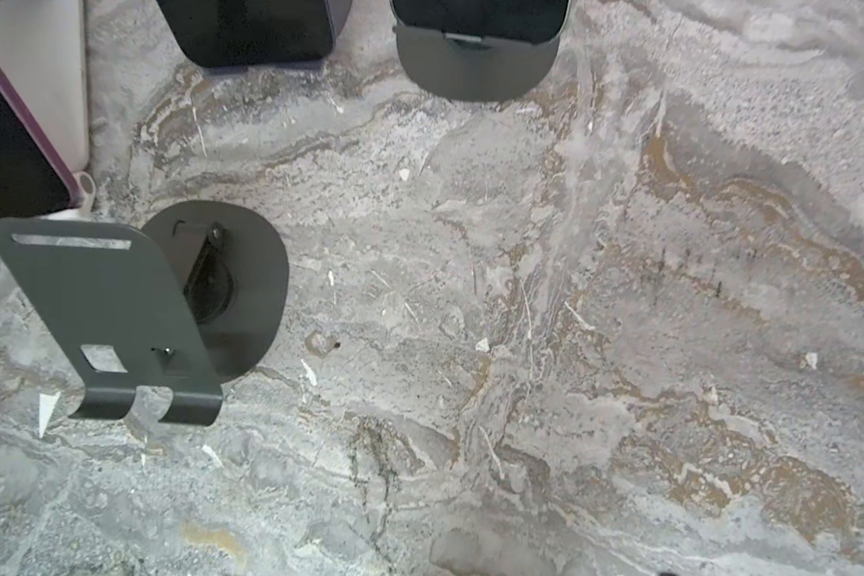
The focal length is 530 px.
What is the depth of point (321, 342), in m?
0.246
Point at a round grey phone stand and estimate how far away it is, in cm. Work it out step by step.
Pixel: (467, 69)
Edges: (400, 59), (546, 72)
Size in the image = sqrt((546 - 400)**2 + (72 - 59)**2) = 147 px
Physical size ~ 7.4 cm
Depth = focal length * physical size / size in the image = 530 * 7.4 / 147 = 26.7 cm
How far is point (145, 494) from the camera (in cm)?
23.9
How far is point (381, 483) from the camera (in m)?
0.232
